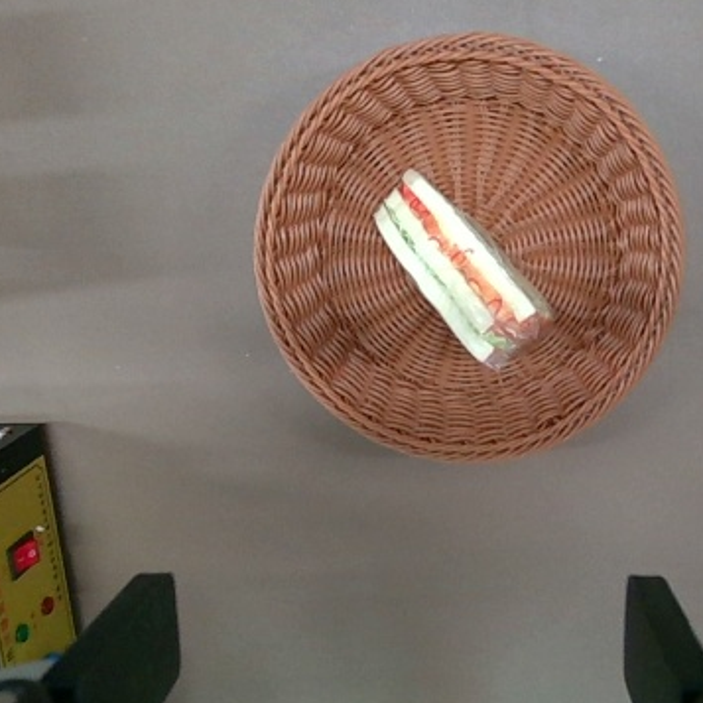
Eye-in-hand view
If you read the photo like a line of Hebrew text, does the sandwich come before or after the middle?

Before.

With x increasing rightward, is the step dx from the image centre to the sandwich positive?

Yes.

